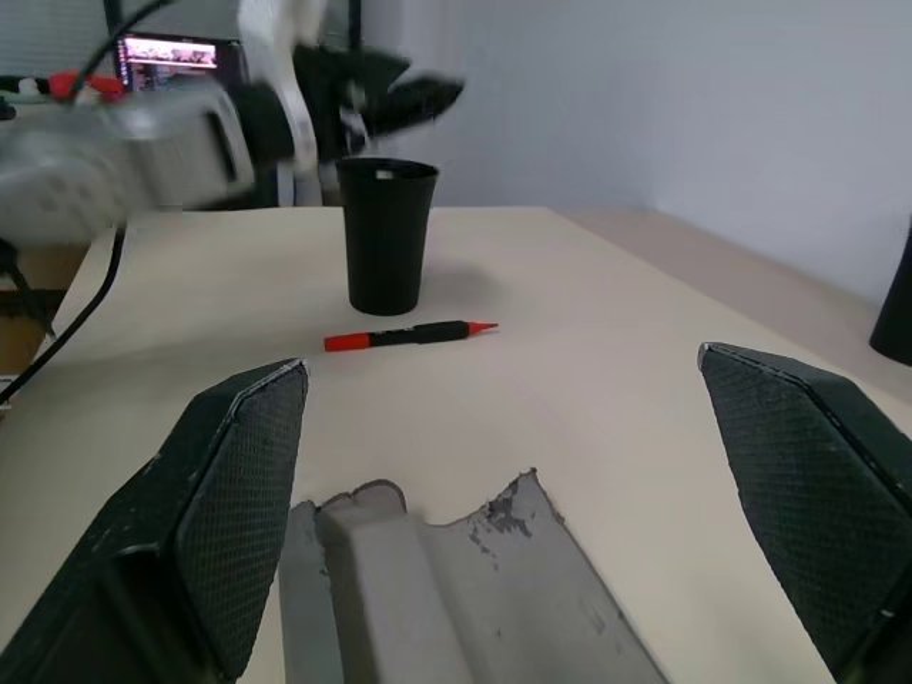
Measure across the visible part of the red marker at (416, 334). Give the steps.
True size ≈ 14.2 cm
Endpoints: (325, 345), (496, 326)
Apparent size = √((496 − 325)² + (345 − 326)²) = 172 px
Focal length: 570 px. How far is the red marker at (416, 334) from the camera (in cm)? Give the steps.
Distance from the camera = focal length × true size ÷ apparent size = 570 × 14.2 ÷ 172 = 47.1 cm
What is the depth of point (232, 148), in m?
0.310
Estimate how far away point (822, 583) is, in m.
0.069
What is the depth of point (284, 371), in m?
0.089
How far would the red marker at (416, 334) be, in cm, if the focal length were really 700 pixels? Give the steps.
Distance from the camera = focal length × true size ÷ apparent size = 700 × 14.2 ÷ 172 = 57.8 cm
